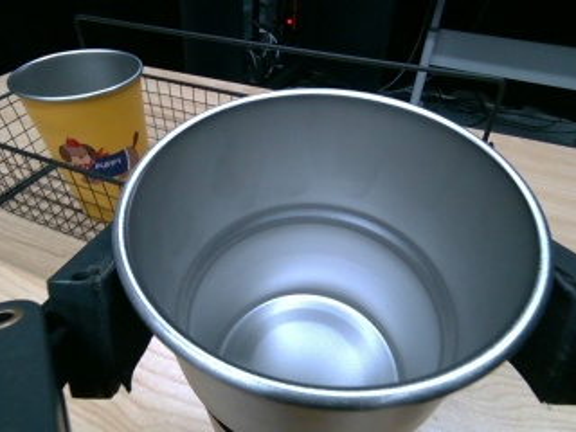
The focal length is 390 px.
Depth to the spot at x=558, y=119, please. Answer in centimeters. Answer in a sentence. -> The camera is separated from the spot at x=558, y=119 by 178.1 centimeters.
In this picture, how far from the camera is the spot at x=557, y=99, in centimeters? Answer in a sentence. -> The estimated depth of the spot at x=557, y=99 from the camera is 178.1 centimeters.
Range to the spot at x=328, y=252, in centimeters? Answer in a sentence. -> The spot at x=328, y=252 lies at roughly 12.0 centimeters from the camera.
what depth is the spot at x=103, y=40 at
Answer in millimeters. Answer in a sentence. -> The spot at x=103, y=40 is at a depth of 1393 millimeters.
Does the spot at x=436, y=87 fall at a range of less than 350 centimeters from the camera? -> Yes.
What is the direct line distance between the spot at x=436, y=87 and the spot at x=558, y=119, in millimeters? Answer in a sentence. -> The 3D distance between the spot at x=436, y=87 and the spot at x=558, y=119 comes to 559 millimeters.
